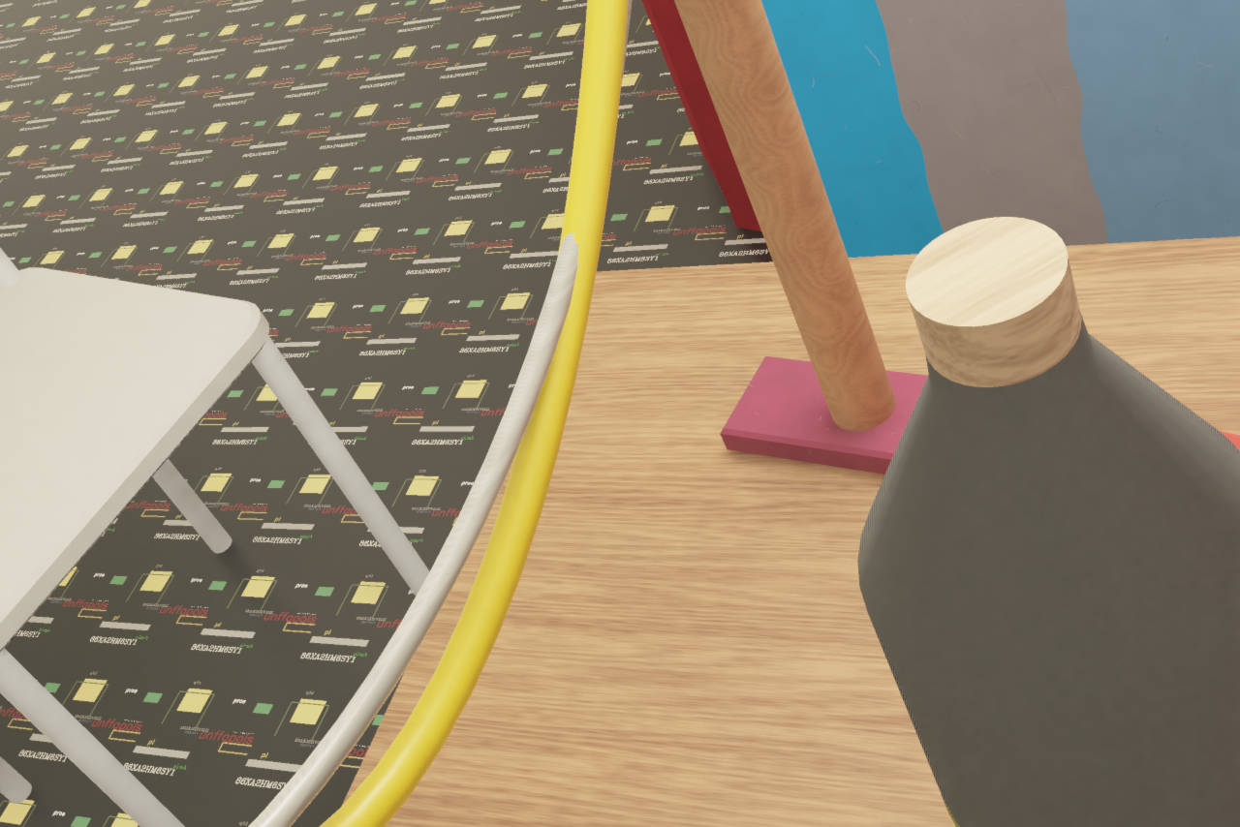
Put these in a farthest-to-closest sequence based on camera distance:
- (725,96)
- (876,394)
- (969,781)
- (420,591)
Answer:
(876,394) > (725,96) > (420,591) > (969,781)

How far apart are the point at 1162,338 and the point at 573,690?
11.66 inches

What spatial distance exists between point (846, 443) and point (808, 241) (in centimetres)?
10.9

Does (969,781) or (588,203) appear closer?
(969,781)

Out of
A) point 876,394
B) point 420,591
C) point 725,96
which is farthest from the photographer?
point 876,394

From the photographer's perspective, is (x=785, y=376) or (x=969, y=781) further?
(x=785, y=376)

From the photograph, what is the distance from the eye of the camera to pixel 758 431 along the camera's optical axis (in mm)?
721

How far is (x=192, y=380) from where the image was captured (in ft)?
4.871

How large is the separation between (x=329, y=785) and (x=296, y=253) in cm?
102.6

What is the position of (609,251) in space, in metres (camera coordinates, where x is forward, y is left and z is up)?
(2.192, 0.014, 0.222)

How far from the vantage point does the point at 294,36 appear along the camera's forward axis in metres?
3.024

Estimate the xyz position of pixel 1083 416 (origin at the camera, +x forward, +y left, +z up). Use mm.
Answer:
(304, -88, -1)

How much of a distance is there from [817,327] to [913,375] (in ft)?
0.244

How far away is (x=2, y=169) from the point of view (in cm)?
306.6

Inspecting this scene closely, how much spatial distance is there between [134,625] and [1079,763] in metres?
1.815

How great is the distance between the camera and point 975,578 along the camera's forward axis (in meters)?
0.318

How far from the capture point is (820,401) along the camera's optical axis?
721 mm

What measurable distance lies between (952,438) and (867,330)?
36.2 cm

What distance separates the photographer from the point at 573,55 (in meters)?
2.602

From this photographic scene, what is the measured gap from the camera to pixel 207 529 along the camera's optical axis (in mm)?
2007

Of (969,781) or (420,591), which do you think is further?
(420,591)

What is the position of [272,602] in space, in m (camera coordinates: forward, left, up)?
(1.934, 0.419, -0.229)

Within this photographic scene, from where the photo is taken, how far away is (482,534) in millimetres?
760
